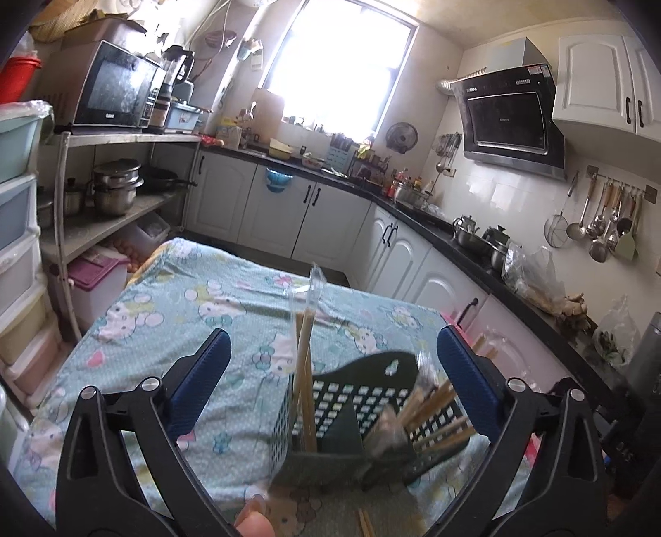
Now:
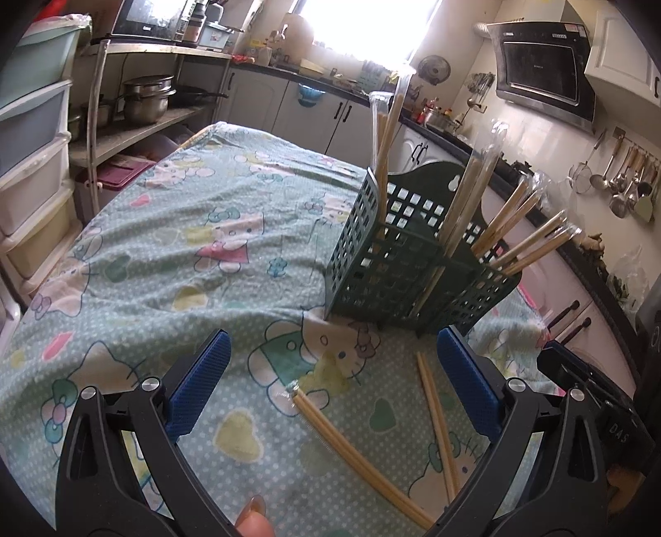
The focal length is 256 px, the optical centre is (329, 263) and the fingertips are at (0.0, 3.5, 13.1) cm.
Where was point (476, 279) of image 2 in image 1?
[412, 462]
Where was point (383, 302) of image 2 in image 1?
[321, 479]
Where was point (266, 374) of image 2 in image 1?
out of view
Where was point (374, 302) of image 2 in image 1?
[312, 479]
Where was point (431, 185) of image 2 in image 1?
[366, 373]
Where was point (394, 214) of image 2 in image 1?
[323, 409]
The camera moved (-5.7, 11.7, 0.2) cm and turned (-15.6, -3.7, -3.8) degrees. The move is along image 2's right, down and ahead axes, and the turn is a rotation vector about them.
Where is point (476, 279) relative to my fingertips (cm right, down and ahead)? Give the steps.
Match in image 1: (412, 462)
Lens distortion: too large to triangulate
Depth ~ 20.7 cm
Right of the camera ~ 13.6 cm
Down from the camera ~ 1.5 cm
From the fingertips = (right, down, depth) - fingertips = (13.6, 1.5, 20.7) - (0.0, 3.5, 13.1) = (13.6, -2.0, 7.6) cm
Between the fingers? no
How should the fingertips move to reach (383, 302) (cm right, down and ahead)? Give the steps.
Match in image 1: (321, 479)
Lens distortion: too large to triangulate
Depth ~ 22.6 cm
Right of the camera ~ 4.8 cm
Down from the camera ~ 3.6 cm
From the fingertips = (right, down, depth) - fingertips = (4.8, 3.6, 22.6) - (0.0, 3.5, 13.1) = (4.8, 0.1, 9.5) cm
Between the fingers? no
